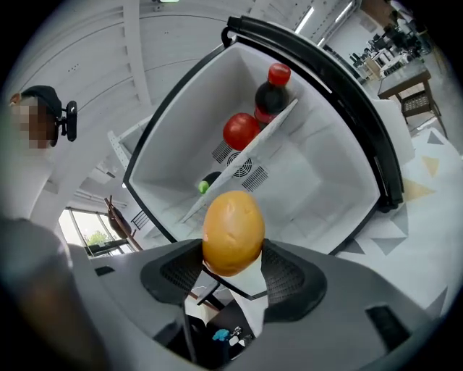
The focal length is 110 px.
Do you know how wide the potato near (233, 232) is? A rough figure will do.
Roughly 6 centimetres
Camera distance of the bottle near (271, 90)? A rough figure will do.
Roughly 13 centimetres
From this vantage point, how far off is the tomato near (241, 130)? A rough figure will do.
Roughly 19 centimetres
